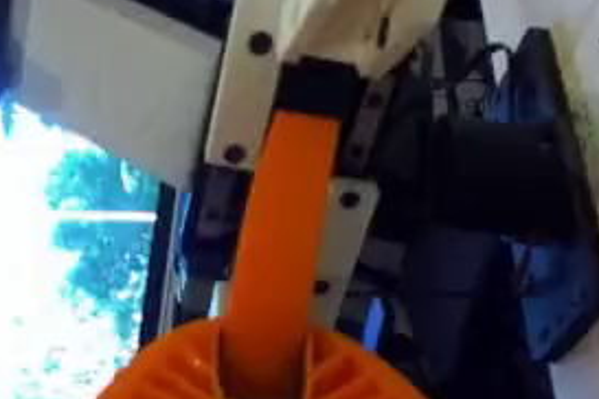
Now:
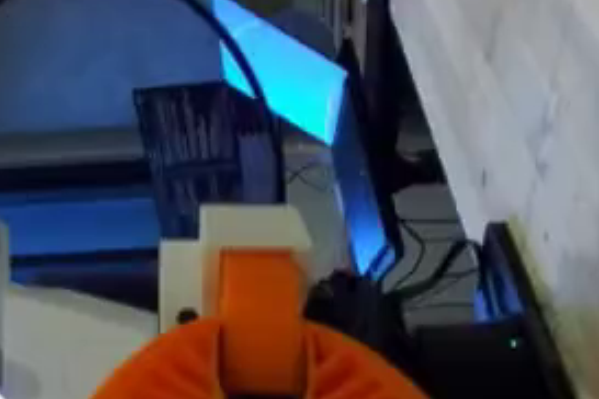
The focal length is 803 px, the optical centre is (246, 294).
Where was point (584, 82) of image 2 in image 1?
out of view
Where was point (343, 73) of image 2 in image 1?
out of view
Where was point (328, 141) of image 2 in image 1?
out of view
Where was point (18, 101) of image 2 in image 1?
out of view
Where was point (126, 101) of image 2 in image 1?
out of view
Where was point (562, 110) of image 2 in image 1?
out of view
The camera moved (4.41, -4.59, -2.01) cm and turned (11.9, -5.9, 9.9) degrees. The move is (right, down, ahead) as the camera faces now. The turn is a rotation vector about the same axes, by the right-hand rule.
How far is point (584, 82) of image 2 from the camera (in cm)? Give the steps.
Same point in image 1: out of view, so can't triangulate
Depth by eye: about 36.8 cm
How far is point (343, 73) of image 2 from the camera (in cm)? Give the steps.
Same point in image 1: out of view, so can't triangulate
Depth by eye: about 101.1 cm
